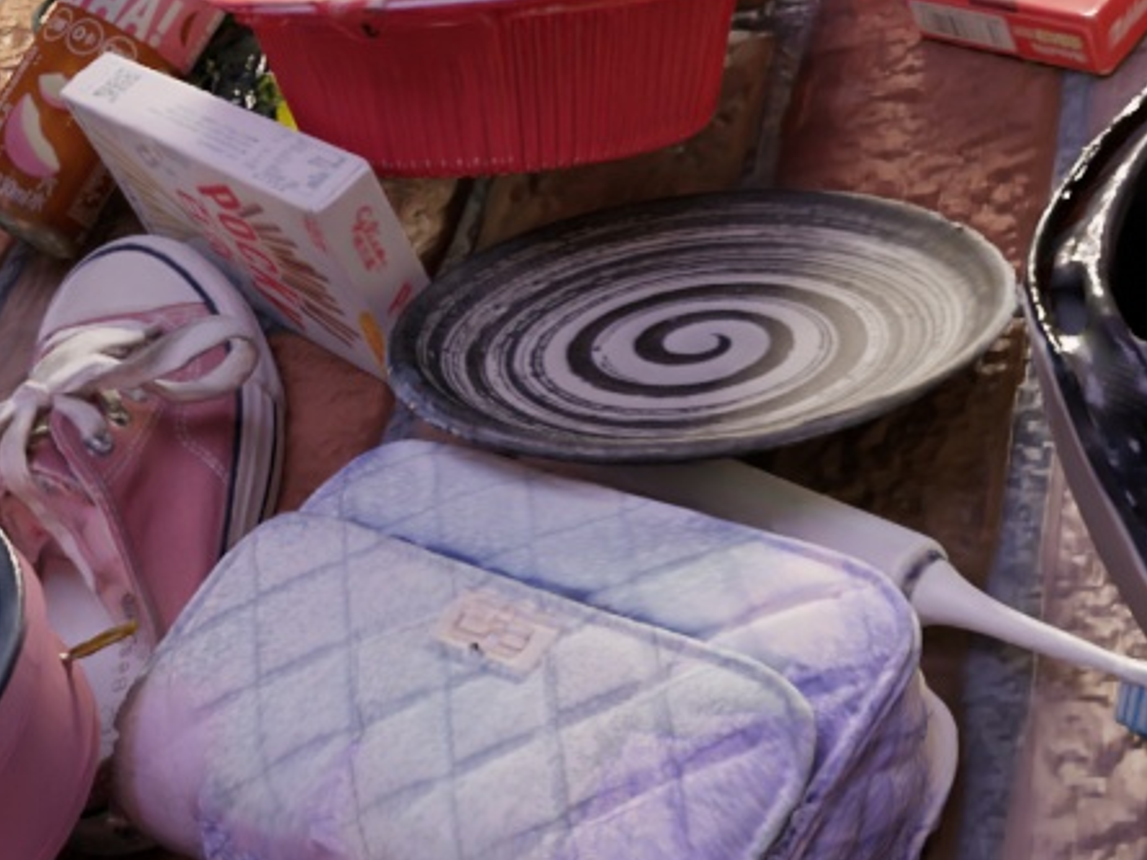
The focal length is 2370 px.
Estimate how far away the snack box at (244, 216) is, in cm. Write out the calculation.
Edge pixels: (77, 72), (409, 302)
Actual span ≈ 13.7 cm
Apparent span = √((409 − 77)² + (302 − 72)²) = 404 px
Depth = focal length × actual span / apparent span = 2370 × 13.7 / 404 = 80.4 cm
